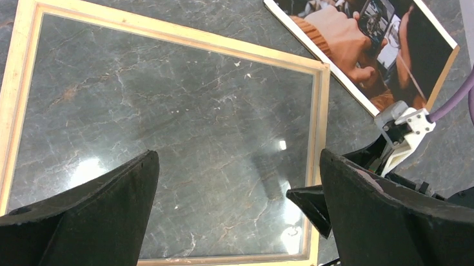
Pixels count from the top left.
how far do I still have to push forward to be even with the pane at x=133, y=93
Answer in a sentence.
The forward offset of the pane at x=133, y=93 from the gripper's fingertips along the approach axis is 18.3 centimeters.
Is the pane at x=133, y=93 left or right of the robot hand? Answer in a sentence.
The pane at x=133, y=93 is positioned to the gripper's left.
